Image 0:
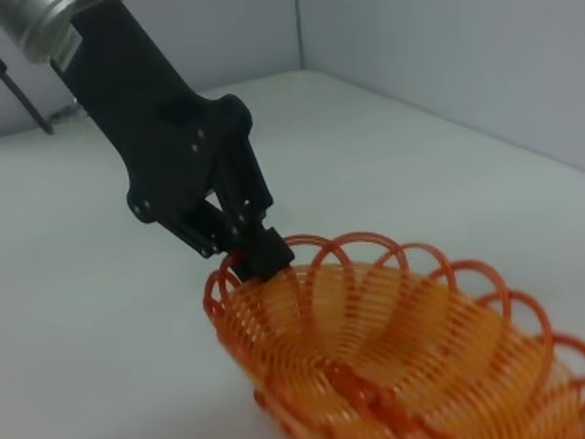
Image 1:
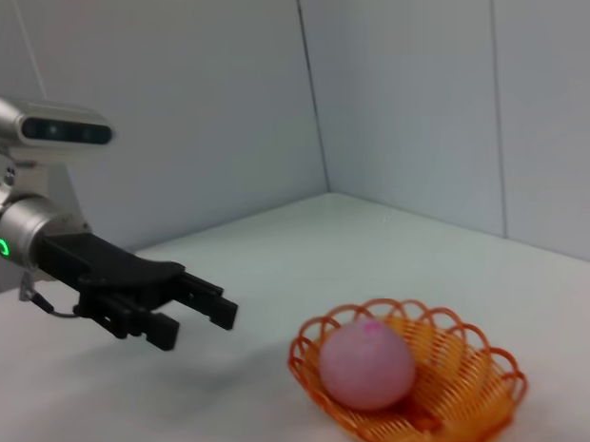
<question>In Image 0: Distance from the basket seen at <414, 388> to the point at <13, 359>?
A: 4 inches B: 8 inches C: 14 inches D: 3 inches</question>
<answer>B</answer>
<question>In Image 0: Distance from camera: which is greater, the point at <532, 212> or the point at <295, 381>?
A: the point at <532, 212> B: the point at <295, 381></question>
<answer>A</answer>
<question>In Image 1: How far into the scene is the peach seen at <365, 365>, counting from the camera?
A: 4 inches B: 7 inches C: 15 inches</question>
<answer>C</answer>
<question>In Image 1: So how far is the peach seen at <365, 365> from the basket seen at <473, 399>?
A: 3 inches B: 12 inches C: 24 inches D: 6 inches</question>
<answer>A</answer>
